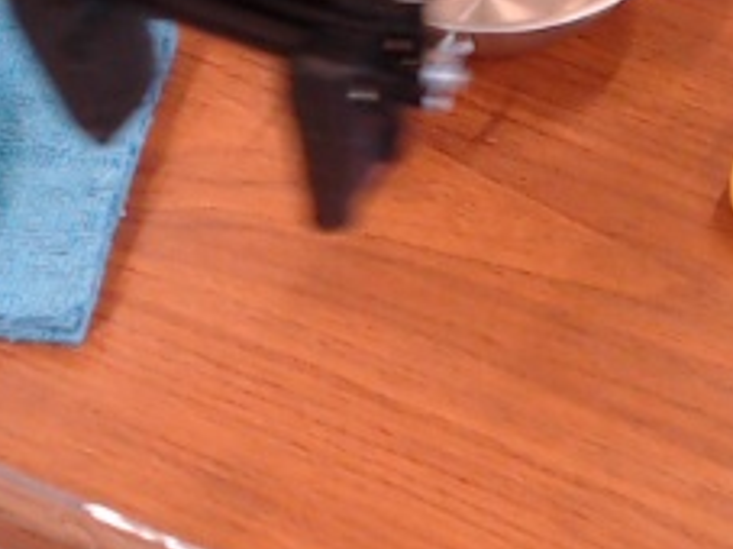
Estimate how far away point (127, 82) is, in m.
0.40
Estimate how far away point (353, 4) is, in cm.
34.2
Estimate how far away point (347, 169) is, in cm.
35.6
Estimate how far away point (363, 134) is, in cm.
34.8
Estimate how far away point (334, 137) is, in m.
0.35
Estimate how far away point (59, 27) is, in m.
0.37
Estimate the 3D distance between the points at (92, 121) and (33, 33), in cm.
2.4
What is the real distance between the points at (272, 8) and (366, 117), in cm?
2.7
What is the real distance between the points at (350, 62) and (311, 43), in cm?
1.2
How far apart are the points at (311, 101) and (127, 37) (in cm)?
6.4
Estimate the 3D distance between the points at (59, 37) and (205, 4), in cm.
3.3
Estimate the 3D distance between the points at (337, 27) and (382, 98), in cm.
1.6
